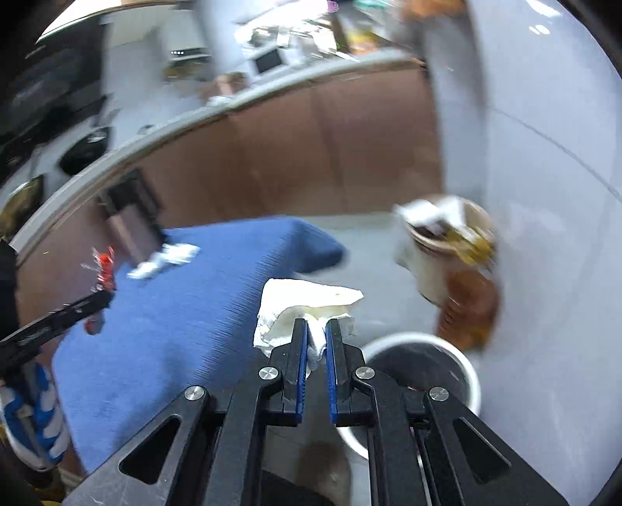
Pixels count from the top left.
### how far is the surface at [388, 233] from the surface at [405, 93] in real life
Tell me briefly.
They're about 63.9 cm apart.

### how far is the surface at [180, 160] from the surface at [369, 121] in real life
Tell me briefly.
They're about 75.2 cm apart.

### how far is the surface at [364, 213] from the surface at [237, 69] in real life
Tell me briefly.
They're about 137.2 cm apart.

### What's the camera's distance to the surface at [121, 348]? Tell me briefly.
About 29.6 cm from the camera.

